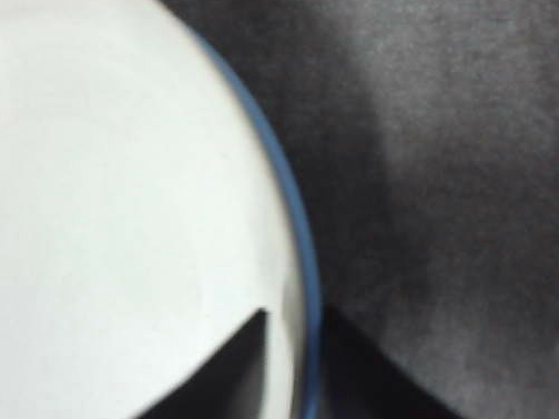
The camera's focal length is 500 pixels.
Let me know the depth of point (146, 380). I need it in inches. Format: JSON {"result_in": 6.2}
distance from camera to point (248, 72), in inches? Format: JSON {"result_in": 5.9}
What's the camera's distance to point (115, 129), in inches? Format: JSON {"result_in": 6.1}
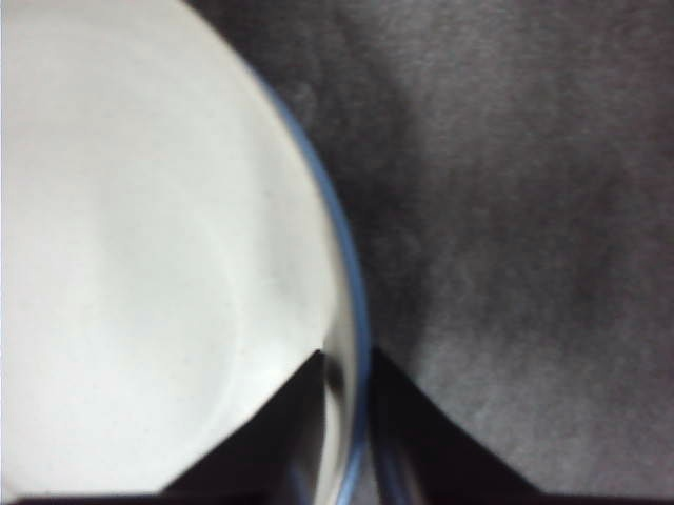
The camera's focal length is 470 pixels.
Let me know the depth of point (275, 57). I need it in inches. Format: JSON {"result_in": 5.4}
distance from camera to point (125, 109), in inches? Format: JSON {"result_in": 5.7}
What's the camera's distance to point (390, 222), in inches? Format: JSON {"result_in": 5.2}
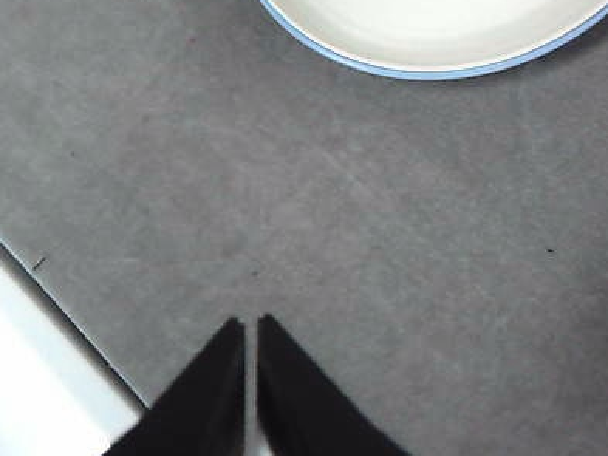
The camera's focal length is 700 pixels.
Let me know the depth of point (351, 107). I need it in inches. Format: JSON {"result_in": 13.2}
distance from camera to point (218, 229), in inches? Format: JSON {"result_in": 13.3}
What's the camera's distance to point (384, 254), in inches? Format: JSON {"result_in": 12.7}
